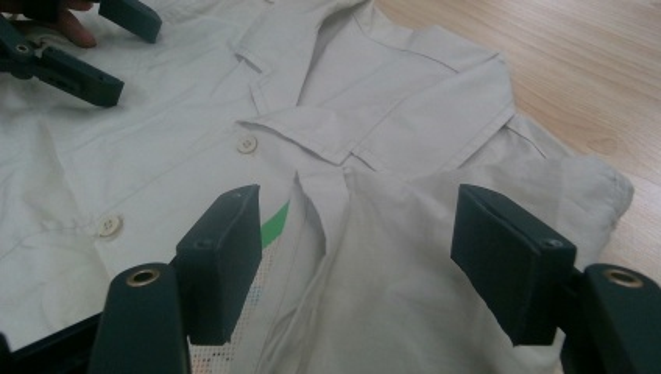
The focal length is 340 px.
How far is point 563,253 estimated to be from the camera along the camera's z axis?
0.07 meters

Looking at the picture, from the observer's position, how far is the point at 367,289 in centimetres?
11.8

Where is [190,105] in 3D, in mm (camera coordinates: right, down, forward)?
(-84, -50, 205)

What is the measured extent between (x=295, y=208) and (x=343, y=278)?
41 millimetres

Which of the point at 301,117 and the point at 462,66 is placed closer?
the point at 301,117

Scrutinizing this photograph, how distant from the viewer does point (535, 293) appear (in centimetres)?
6.7

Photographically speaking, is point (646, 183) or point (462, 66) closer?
point (646, 183)

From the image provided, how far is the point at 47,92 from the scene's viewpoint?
22.1cm

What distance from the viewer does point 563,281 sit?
0.217ft

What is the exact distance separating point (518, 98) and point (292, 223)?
0.506 feet

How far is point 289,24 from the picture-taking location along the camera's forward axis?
0.728 feet

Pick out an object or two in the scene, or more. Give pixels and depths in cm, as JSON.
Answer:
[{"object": "sleeve", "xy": [437, 86], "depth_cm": 18.3}]

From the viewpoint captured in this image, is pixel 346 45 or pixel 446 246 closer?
pixel 446 246

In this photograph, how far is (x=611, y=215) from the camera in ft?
0.37

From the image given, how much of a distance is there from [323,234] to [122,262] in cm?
8.8

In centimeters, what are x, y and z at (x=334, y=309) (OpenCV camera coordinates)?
(0.2, 4.3, 12.0)

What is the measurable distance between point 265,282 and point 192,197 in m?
0.06

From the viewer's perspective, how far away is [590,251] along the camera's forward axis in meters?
0.11
